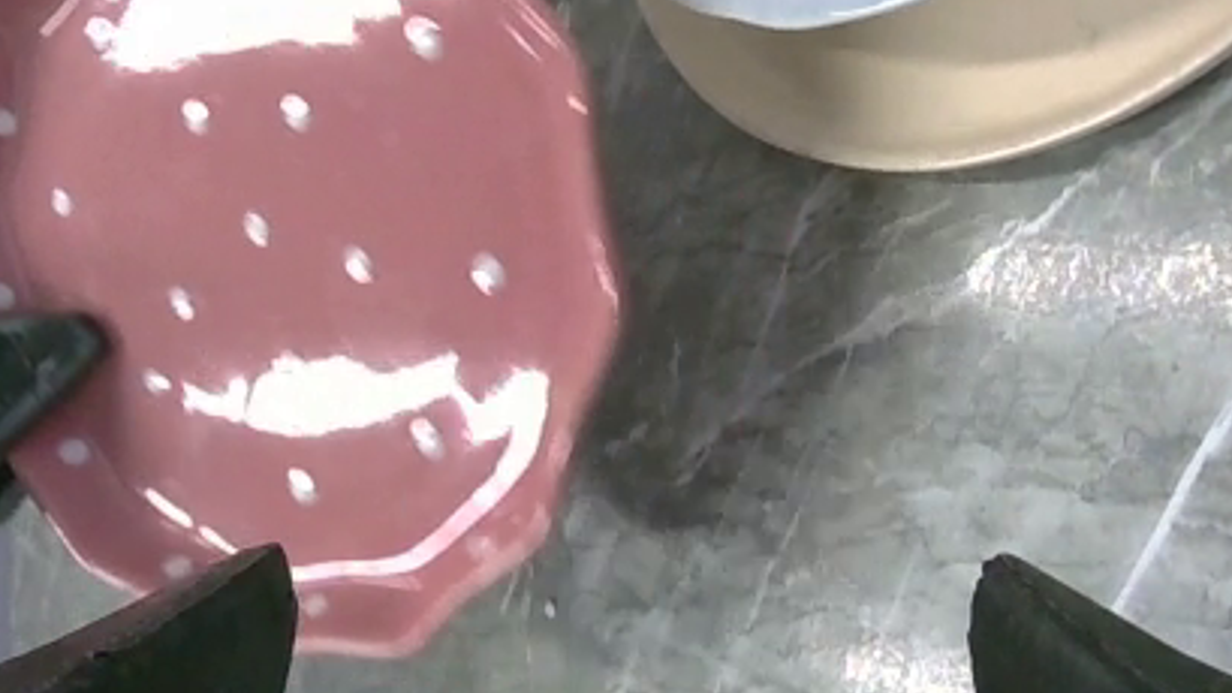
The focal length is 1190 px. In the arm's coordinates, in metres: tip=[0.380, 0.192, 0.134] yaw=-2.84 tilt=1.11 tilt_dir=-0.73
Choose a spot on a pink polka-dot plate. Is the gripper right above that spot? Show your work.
Pink polka-dot plate: at (263, 125)
Where the gripper would land: (1085, 527)
Gap right in the picture ≈ -0.149 m
Gap up in the picture ≈ 0.090 m
Picture right, in the arm's axes = (cos(yaw), sin(yaw)) = (cos(-2.84), sin(-2.84)) = (-0.955, -0.297)
Picture up, in the arm's axes = (-sin(yaw), cos(yaw)) = (0.297, -0.955)
Move = gap right × picture right + gap up × picture up = -0.149 × (-0.955, -0.297) + 0.090 × (0.297, -0.955) = (0.169, -0.042) m
Target = tip + move = (0.380, 0.192) + (0.169, -0.042) = (0.549, 0.150) m
Distance to move = √(0.169² + (-0.042)²) = 0.174 m
Lined up (within 0.02 m)? 0.174 ≥ 0.02, so no
